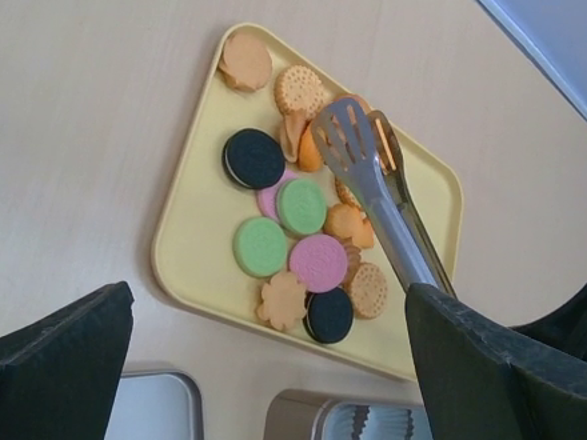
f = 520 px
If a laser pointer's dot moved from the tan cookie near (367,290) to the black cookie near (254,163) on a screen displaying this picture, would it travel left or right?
Left
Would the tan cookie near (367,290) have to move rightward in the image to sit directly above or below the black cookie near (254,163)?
No
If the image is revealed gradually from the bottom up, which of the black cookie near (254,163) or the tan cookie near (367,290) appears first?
The tan cookie
